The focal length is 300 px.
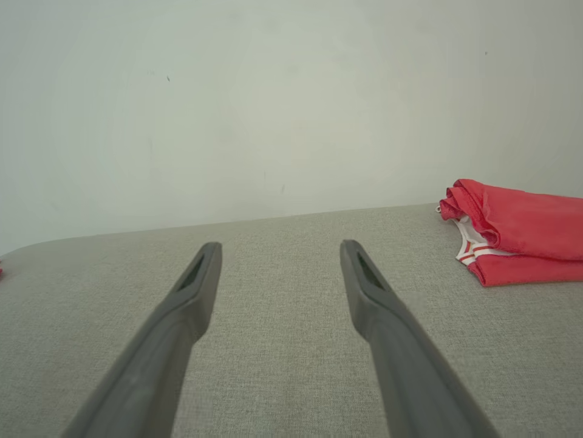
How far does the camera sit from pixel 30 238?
31.05 inches

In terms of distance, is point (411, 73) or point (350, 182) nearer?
point (411, 73)

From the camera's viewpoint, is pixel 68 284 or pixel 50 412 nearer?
pixel 50 412

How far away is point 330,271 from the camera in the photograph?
0.32 meters

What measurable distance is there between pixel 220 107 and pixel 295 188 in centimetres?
21.6

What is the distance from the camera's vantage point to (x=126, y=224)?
0.73 meters

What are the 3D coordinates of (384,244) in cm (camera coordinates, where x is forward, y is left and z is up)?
(35.3, -11.1, -3.0)

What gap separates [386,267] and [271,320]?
13.3cm

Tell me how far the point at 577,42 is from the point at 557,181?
0.24m

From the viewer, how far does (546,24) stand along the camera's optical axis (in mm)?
477

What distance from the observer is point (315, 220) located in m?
0.45

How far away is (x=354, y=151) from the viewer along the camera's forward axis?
59.2cm

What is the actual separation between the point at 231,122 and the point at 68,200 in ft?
1.54

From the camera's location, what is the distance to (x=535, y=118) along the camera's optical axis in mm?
527

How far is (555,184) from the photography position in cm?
56.2

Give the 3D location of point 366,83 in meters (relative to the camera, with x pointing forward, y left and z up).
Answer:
(0.546, -0.134, 0.241)

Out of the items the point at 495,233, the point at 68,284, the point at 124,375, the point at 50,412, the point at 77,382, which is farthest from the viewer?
the point at 68,284

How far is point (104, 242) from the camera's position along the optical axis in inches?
19.80

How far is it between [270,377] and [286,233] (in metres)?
0.23

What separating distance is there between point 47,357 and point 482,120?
71.1cm

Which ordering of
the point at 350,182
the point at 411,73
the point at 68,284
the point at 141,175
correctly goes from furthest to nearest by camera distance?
the point at 141,175 → the point at 350,182 → the point at 411,73 → the point at 68,284

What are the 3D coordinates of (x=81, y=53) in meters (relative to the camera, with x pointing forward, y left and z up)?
(0.592, 0.415, 0.327)
